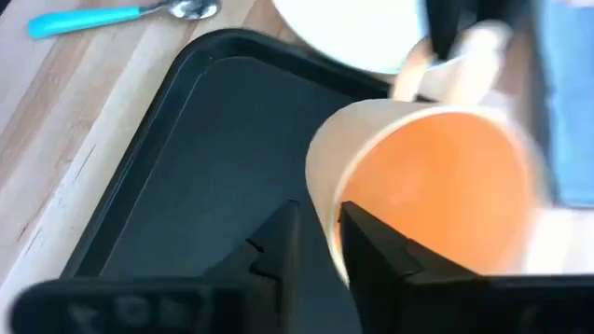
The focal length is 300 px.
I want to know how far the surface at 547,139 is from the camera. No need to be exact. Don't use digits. Thirty-two centimetres.
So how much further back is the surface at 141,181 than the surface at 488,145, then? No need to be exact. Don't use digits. Sixteen centimetres.
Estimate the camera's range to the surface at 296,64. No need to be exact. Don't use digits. Thirty-one centimetres.
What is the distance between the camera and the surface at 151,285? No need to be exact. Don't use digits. Three centimetres.
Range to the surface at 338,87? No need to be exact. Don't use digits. Thirty-one centimetres.
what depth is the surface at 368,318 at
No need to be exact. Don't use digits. Eight centimetres.
